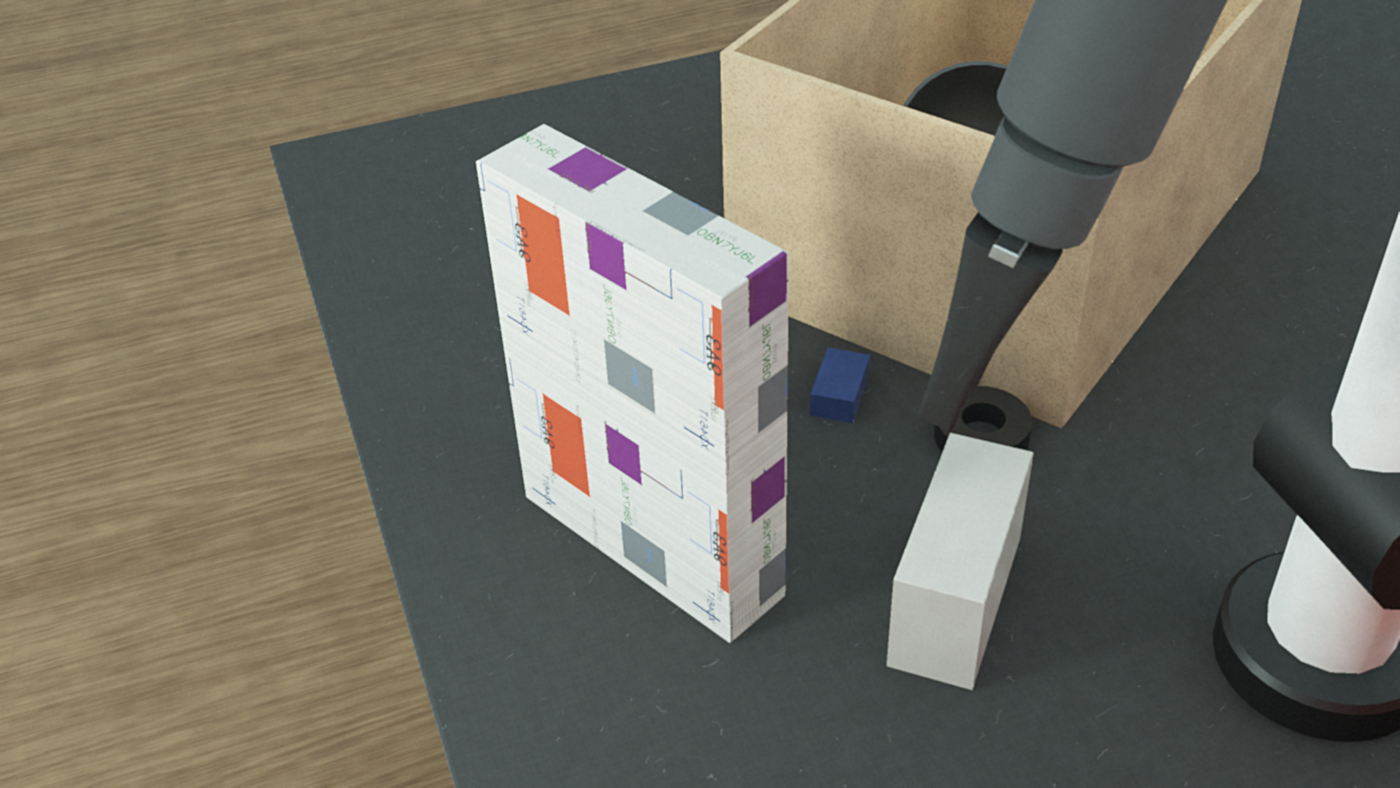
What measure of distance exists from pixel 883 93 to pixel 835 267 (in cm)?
25.6

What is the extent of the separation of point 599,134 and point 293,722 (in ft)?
2.898

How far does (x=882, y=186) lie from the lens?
3.638 ft

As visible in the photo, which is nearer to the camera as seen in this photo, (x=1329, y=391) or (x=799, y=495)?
(x=1329, y=391)

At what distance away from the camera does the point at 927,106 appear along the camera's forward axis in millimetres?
1222

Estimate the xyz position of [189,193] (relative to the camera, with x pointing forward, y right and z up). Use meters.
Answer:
(2.764, -0.911, 0.358)

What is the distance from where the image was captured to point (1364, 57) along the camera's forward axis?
1517 mm

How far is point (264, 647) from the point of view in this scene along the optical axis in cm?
198.9

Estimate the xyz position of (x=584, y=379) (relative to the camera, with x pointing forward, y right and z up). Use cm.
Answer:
(95.7, -7.1, 0.9)

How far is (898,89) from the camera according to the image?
1391 mm

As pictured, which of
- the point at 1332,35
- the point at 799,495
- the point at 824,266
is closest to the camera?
the point at 799,495

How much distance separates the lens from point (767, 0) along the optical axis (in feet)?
10.598

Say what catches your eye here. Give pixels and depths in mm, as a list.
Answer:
- box (645, 372): 902 mm

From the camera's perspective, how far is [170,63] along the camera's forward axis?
3.110 meters

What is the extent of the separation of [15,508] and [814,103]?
155.5 cm

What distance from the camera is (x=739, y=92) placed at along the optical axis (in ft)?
3.736

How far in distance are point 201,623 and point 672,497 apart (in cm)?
126.3

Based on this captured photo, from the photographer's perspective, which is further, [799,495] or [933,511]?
[799,495]
